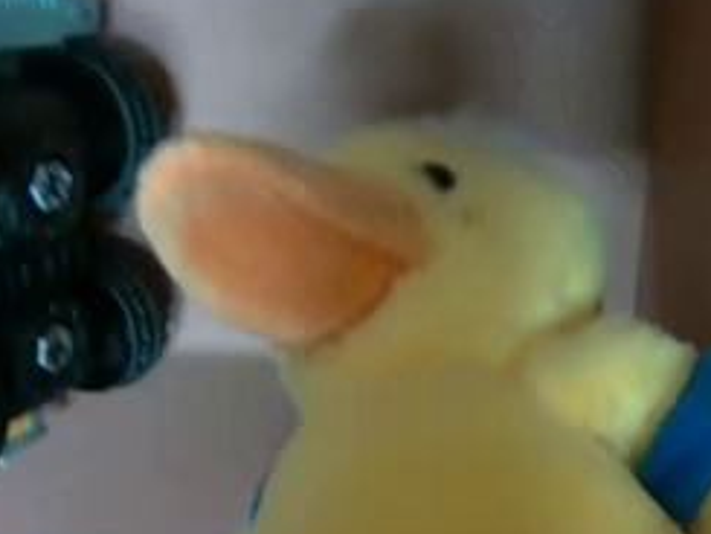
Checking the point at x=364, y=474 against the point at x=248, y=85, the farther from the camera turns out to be the point at x=248, y=85.
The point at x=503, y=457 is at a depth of 10.0cm.
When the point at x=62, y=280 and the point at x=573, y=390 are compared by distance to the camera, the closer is the point at x=573, y=390.
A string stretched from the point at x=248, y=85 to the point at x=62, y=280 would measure 5.5cm.
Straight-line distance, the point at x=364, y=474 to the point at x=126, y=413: 14.4cm.
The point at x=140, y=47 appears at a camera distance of 20.6cm.
